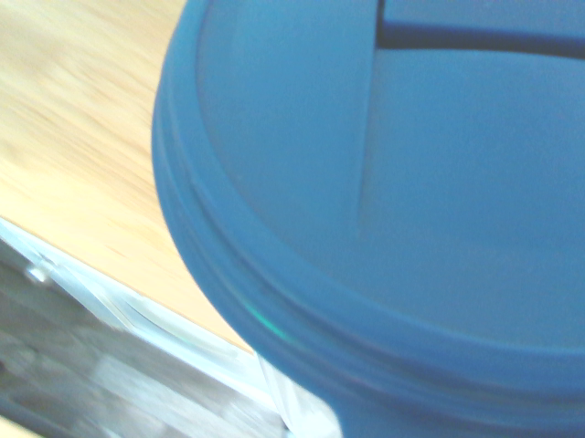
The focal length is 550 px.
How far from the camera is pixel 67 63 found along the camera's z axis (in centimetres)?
45.2

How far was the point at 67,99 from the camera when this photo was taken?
44.2cm

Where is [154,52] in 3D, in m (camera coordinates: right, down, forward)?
(-0.116, -0.135, 0.464)

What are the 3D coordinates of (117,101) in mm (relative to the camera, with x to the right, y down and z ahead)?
(-141, -90, 447)

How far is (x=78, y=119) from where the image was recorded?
0.438 metres

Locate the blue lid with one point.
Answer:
(384, 210)

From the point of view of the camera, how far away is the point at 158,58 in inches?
18.24

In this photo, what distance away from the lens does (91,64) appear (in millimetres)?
454

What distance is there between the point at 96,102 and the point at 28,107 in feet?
0.166

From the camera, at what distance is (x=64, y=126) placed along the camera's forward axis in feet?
1.428

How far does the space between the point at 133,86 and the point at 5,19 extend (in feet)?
0.394

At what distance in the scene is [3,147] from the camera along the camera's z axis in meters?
0.425

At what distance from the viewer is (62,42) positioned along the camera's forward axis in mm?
457
